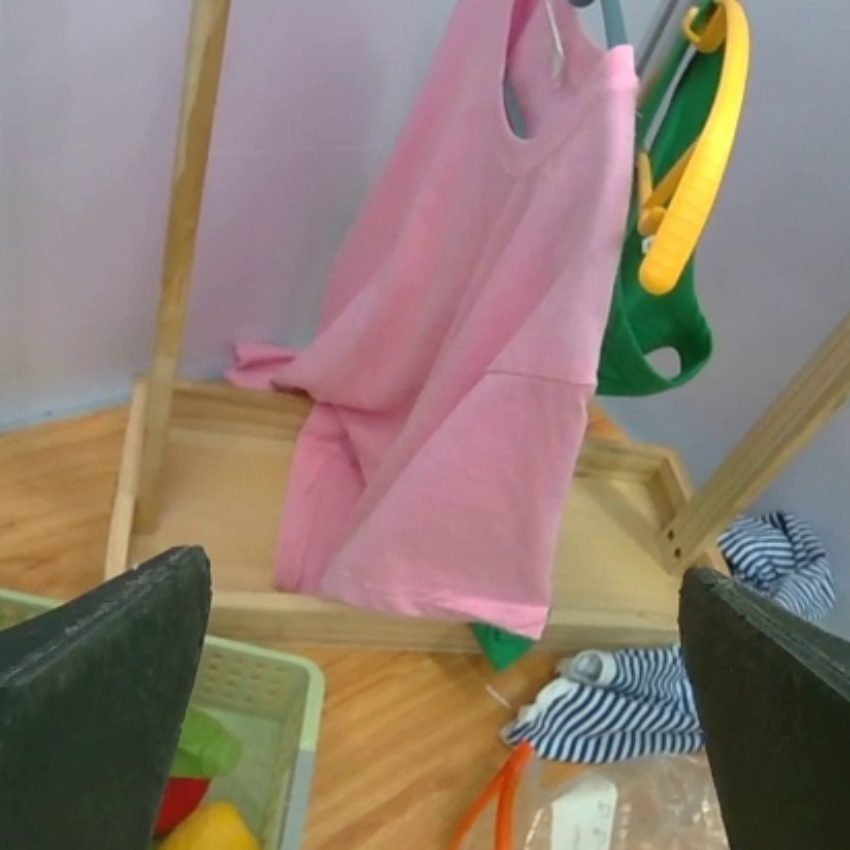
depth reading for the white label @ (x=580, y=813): 51.9 centimetres
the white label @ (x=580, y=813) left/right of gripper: right
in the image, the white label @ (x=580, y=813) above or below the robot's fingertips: below
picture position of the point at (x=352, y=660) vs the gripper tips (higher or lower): lower
